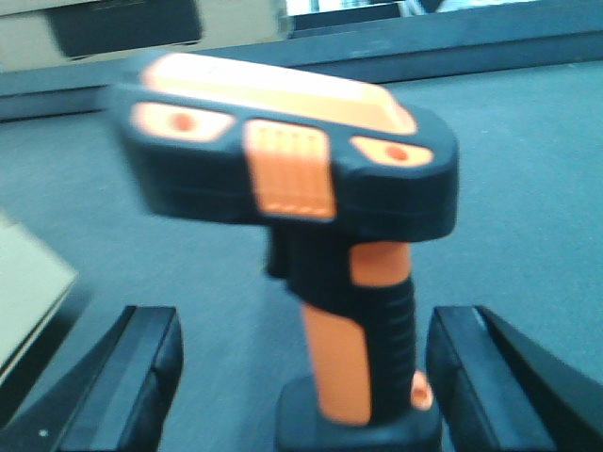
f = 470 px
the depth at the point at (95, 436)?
7.2 centimetres
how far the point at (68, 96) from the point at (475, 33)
62.6 centimetres
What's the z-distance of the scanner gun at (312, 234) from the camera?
15.0 centimetres
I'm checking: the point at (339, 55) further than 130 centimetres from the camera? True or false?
false
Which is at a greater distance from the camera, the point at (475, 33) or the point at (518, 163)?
the point at (475, 33)
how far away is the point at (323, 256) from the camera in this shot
15.5 centimetres
